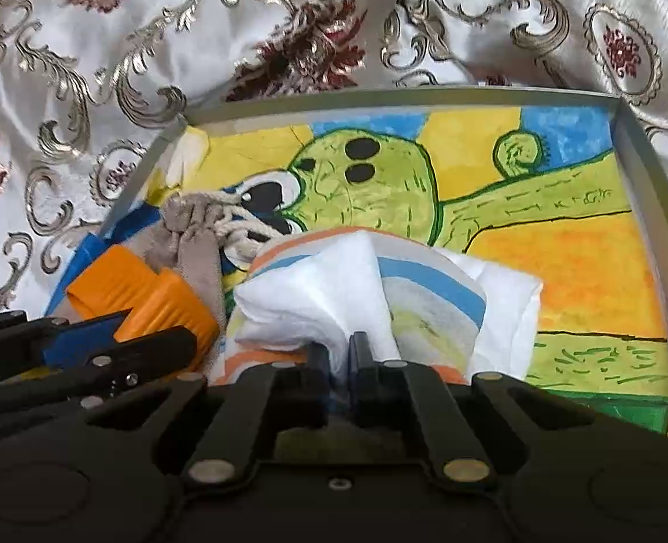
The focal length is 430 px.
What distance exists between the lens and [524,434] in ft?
0.207

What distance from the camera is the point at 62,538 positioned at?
39mm

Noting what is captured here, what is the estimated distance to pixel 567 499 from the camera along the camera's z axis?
0.046m

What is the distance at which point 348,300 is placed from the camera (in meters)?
0.144

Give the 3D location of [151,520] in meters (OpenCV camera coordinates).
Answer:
(-0.023, 0.031, 0.044)

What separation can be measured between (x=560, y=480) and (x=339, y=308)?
0.327 ft

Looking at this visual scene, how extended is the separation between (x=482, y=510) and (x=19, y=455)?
0.232ft

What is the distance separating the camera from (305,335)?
5.57 inches

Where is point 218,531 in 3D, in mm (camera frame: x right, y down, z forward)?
(-15, 32, 46)

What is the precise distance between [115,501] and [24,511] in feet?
0.048

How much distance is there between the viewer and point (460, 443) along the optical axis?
64 mm

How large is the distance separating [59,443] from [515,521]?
69 mm

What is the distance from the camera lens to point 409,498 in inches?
2.09

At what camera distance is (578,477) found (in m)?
0.049

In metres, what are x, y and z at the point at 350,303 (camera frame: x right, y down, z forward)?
(0.006, 0.011, 0.143)

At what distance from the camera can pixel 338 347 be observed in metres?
0.134
